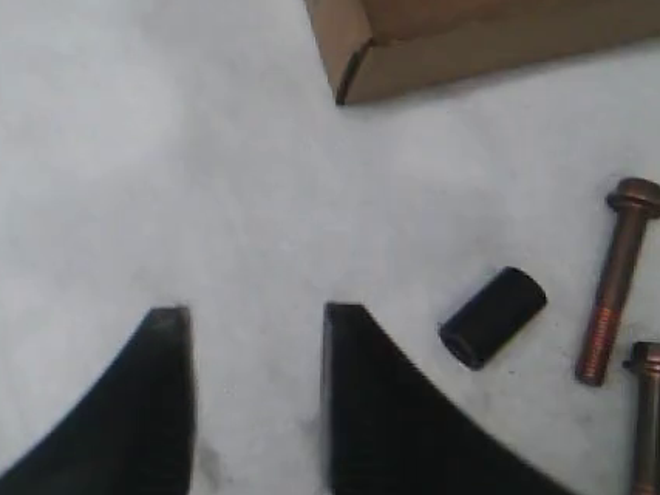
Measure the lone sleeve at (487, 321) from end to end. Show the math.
Actual span: about 3.7 cm
Edge pixels: (452, 355), (532, 280)
Span in pixels = sqrt((532 - 452)^2 + (355 - 280)^2) = 110 px
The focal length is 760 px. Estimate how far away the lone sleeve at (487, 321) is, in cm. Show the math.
Distance = focal length * actual span / span in pixels = 760 * 3.7 / 110 = 25.6 cm
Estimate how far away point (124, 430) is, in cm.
8.1
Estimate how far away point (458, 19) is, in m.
0.249
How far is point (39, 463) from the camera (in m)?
0.076
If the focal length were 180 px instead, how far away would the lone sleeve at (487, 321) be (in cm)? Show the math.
Distance = focal length * actual span / span in pixels = 180 * 3.7 / 110 = 6.1 cm
